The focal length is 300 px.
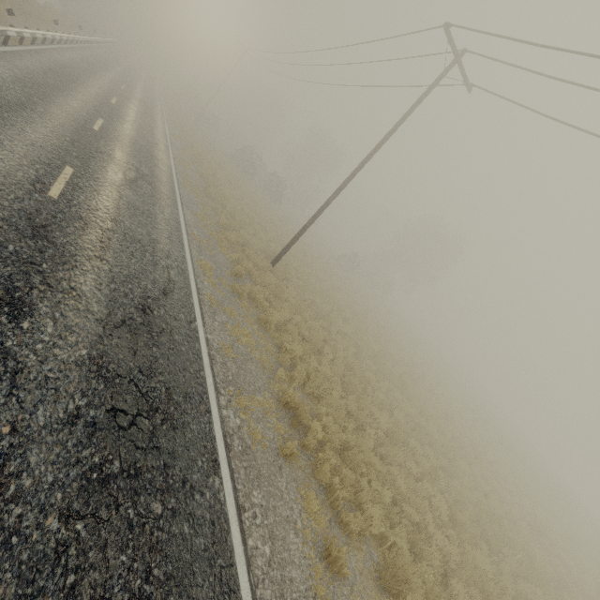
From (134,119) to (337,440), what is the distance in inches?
832

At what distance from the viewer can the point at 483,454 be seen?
1775 centimetres

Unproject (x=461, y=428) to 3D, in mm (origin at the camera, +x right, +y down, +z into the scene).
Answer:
(9728, 7755, 18047)

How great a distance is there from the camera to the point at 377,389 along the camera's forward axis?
43.5 ft

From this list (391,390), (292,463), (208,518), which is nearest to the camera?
(208,518)

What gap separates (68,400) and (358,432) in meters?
8.05

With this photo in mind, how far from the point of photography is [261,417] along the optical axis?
268 inches

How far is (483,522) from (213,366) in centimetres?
1100

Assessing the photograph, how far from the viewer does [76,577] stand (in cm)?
286

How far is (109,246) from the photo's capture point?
7.07 metres

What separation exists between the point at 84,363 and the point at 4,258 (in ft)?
7.43

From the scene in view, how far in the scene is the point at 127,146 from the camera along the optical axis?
44.3 ft

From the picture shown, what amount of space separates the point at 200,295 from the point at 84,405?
4978mm

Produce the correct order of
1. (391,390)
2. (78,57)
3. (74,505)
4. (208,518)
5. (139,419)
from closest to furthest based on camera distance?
1. (74,505)
2. (208,518)
3. (139,419)
4. (391,390)
5. (78,57)

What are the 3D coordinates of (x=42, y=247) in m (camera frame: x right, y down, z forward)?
(-4.79, -0.99, 5.59)

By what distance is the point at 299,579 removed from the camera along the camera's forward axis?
466 cm

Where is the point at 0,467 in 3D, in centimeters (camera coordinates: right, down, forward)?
(-304, 170, 304)

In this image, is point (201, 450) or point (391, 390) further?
point (391, 390)

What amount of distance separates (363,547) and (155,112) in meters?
32.1

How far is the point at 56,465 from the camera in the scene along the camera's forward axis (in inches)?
133

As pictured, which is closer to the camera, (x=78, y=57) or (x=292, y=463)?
(x=292, y=463)

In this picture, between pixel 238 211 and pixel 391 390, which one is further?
pixel 238 211
